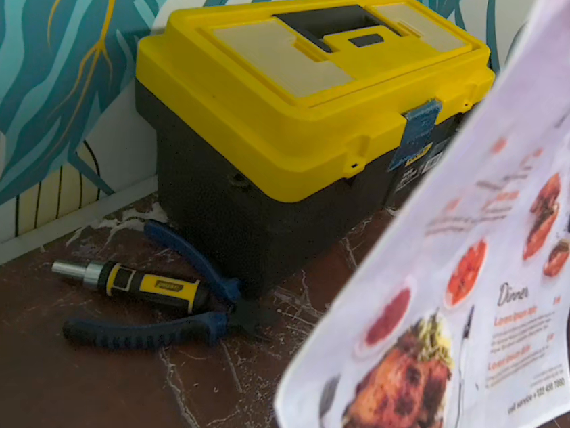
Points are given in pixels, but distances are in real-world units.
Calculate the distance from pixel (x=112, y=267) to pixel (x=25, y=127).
My estimate is 12.4 cm.
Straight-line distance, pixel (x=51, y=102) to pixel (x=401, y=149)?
It comes to 29.1 cm.
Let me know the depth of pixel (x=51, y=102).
Roughly 40.5 cm.
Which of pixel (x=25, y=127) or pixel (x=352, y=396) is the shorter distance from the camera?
I'd say pixel (x=352, y=396).
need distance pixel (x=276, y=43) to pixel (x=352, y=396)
About 32.6 cm.
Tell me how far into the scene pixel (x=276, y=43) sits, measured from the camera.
36.8 cm.
